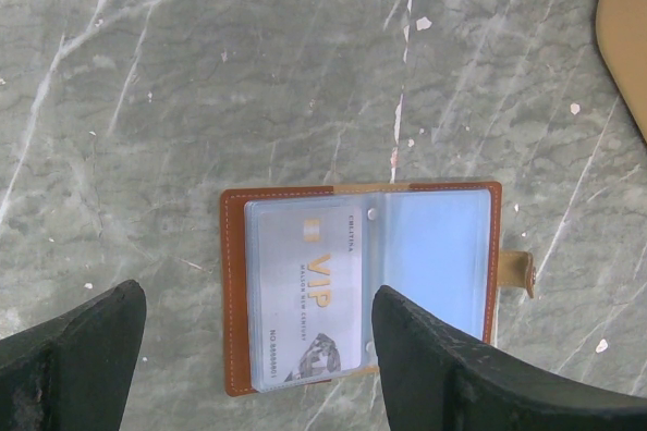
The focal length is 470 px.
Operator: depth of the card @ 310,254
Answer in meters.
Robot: roughly 0.228 meters
